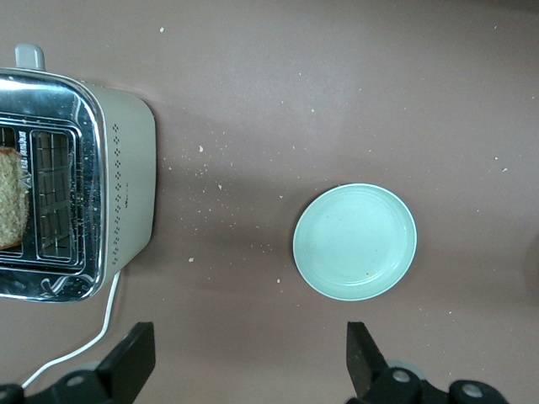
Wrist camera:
To push the mint-green plate at 356,235 aside, should the gripper travel along the right or left part of the frame?
A: right
B: left
Answer:
A
Of the gripper's right or left sides in the wrist camera view, which one has the toaster?
A: left
B: right
Answer:
A
Would a gripper entering from the left border of the photo reach the toaster sooner than one entering from the right border?
A: no
B: yes
Answer:
B
